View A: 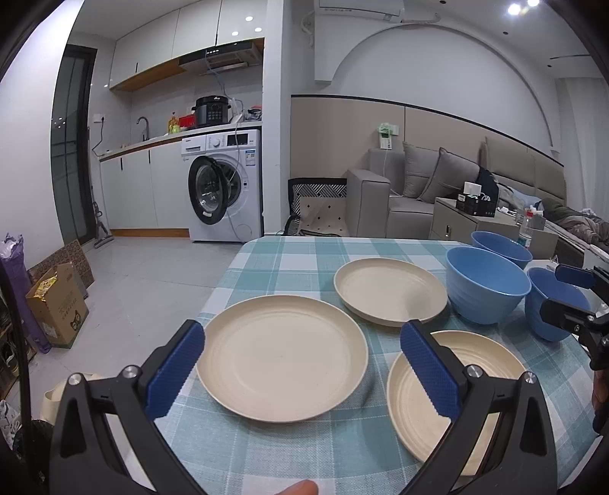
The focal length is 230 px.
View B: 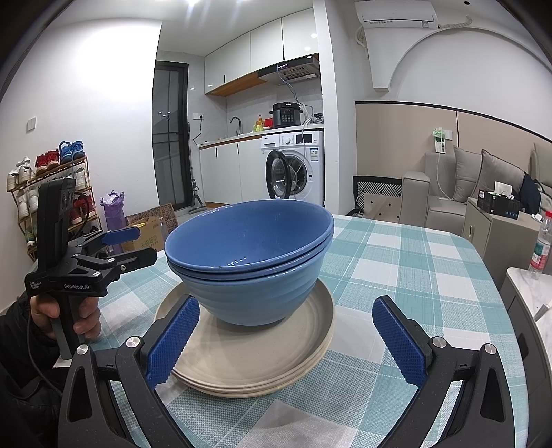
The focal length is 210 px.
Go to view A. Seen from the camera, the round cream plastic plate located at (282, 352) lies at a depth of 0.27 metres.
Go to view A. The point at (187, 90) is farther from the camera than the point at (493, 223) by 1.06 metres.
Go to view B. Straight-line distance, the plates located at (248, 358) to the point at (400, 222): 1.33 metres.
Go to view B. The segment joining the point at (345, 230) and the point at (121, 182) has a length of 1.78 metres.
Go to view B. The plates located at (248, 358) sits 0.17 metres from the camera.
